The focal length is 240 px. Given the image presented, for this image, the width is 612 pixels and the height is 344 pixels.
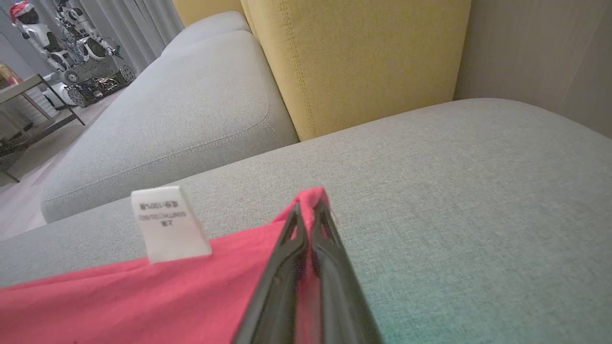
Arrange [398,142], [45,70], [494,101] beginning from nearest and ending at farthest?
[398,142] → [494,101] → [45,70]

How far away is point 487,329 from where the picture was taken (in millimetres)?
120

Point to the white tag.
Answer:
(168,224)

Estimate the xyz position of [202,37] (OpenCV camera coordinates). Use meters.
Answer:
(-0.561, -0.835, 1.255)

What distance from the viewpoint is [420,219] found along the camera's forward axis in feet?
0.576

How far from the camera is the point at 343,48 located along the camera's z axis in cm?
33.2

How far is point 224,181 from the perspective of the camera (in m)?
0.273

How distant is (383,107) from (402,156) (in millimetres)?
211

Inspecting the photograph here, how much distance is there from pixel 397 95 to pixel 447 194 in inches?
10.67

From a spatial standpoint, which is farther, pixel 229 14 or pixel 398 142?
pixel 229 14

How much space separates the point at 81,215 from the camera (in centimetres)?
30.9

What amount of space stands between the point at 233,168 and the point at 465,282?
26.5 cm

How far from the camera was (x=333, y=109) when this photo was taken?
0.396m

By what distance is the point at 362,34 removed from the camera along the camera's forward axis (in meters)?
0.323

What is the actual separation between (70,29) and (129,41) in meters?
0.581

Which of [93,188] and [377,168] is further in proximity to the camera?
[93,188]

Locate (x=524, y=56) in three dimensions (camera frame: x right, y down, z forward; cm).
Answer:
(30.5, -18.9, 31.4)

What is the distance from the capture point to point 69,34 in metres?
2.276
